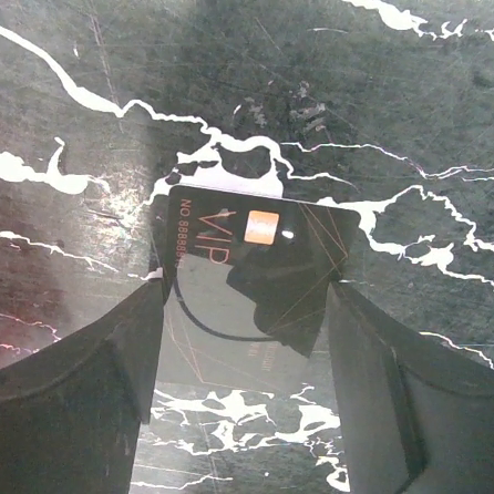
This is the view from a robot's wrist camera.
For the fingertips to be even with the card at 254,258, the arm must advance 6 millimetres.
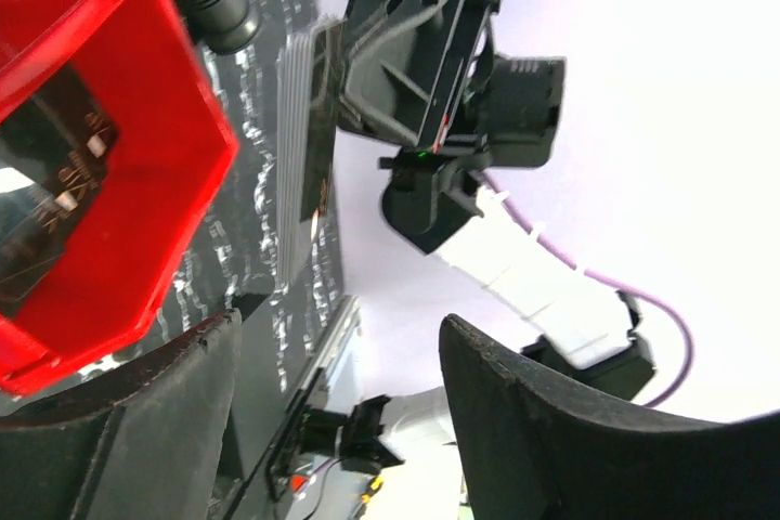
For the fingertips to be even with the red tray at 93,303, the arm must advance 54 millimetres.
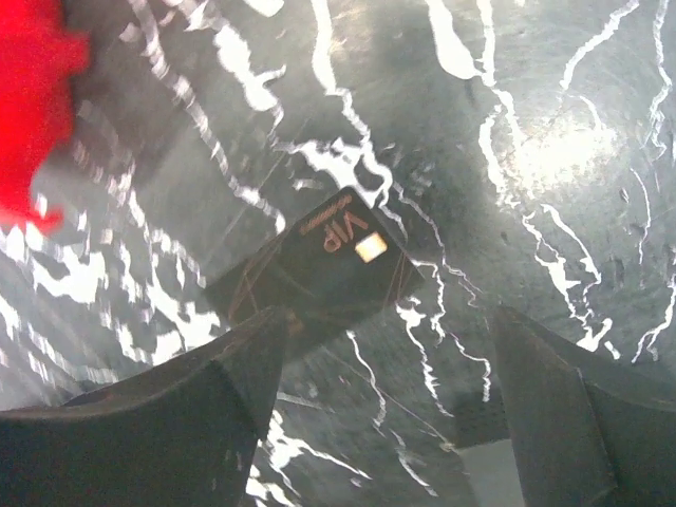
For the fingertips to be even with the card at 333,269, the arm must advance 39 millimetres.
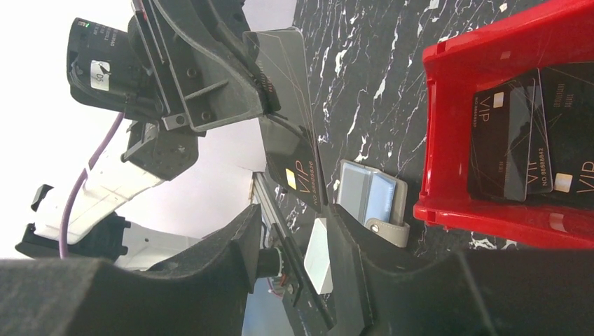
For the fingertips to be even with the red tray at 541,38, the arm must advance 75 millimetres.
